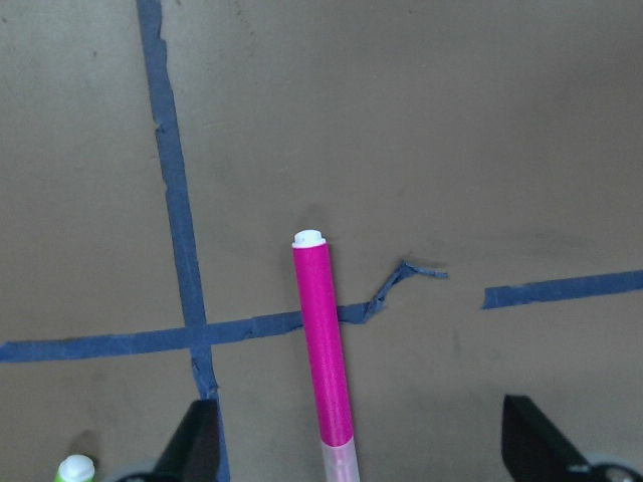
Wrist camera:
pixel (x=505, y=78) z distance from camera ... 21.0 centimeters
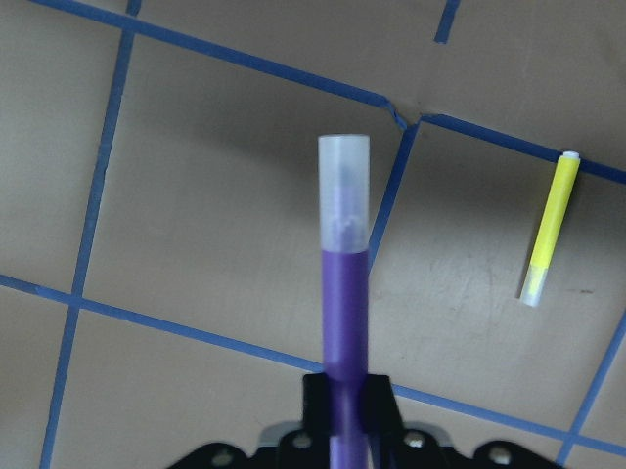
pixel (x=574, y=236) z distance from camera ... 38.9 centimeters
